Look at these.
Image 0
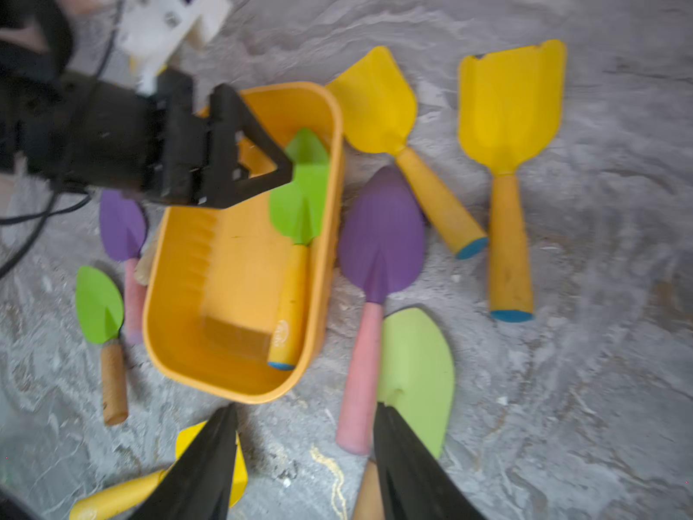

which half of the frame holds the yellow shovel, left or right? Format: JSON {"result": "right"}
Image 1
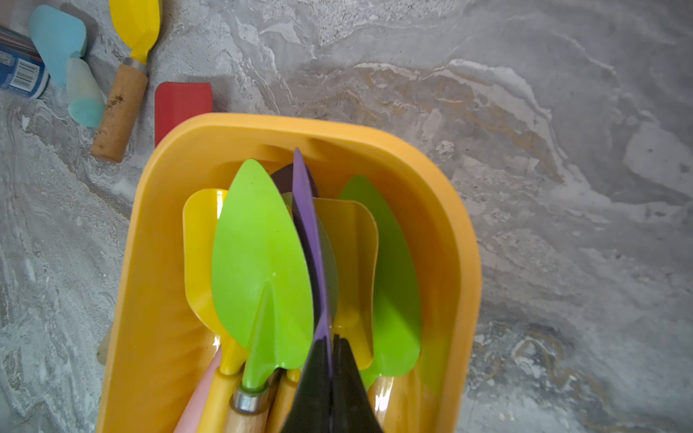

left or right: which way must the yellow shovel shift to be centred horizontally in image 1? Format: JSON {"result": "right"}
